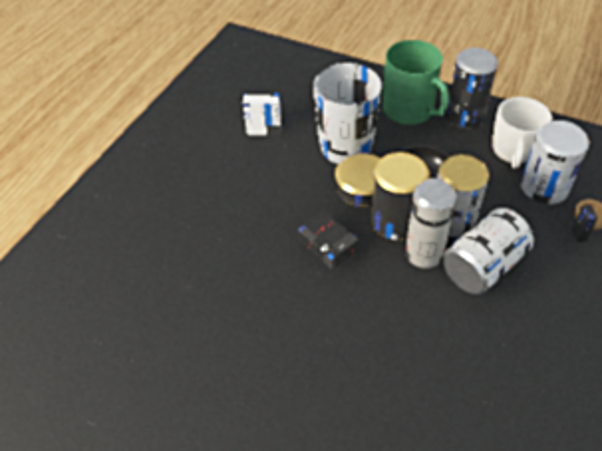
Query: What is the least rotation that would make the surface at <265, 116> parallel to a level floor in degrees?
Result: 90°
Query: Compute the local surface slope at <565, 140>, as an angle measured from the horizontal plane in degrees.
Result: 0°
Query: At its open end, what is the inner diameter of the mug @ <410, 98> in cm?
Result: 9.0 centimetres
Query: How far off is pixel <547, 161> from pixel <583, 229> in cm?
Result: 10.9 centimetres
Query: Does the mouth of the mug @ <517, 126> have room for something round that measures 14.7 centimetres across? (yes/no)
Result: no
